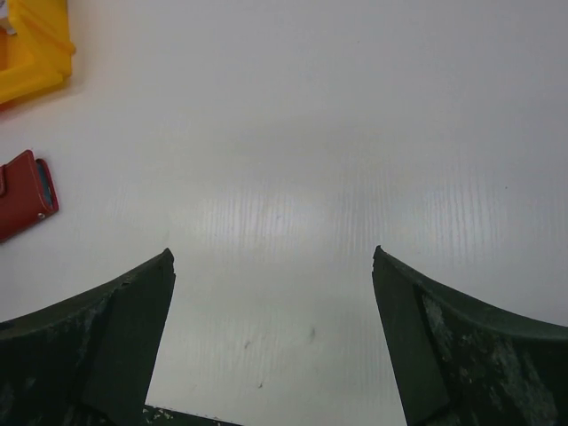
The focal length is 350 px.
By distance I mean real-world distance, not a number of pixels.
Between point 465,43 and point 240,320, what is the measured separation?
1.030 ft

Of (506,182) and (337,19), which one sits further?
(337,19)

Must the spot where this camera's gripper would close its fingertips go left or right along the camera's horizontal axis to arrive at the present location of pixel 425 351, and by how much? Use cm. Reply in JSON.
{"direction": "right", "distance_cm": 4.4}

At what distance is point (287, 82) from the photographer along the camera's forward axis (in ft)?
1.112

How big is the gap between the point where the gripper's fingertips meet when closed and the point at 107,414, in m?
0.078

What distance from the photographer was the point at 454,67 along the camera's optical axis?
0.297 meters

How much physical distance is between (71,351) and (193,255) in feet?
0.870

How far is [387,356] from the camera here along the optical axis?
279mm

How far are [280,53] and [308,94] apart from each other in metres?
0.056

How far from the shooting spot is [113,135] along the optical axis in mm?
389

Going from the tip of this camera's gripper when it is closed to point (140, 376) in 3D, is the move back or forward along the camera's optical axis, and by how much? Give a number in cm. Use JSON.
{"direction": "back", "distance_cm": 3.5}

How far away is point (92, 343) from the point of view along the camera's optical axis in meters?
0.086

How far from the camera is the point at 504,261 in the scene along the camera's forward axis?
10.48 inches

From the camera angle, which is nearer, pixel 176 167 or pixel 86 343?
pixel 86 343

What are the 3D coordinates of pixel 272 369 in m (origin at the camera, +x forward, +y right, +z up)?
(0.303, -0.012, -0.135)

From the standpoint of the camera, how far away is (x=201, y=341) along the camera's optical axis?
0.325m

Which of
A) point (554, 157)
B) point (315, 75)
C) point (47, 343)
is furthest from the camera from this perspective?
point (315, 75)

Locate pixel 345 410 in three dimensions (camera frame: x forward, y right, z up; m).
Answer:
(0.282, 0.048, -0.160)

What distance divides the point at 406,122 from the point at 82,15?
1.364ft

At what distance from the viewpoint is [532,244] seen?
263mm

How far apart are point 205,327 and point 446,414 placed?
27.6 cm

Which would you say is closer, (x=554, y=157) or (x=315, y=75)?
(x=554, y=157)

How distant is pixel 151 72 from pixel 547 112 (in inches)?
15.10

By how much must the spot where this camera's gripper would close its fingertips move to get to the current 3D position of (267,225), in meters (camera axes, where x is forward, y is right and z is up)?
(0.174, -0.011, 0.009)

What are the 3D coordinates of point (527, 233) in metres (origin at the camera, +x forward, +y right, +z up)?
(0.265, 0.185, -0.015)

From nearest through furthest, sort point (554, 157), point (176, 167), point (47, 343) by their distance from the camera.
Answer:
point (47, 343) < point (554, 157) < point (176, 167)

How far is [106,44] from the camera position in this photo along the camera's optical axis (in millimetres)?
412
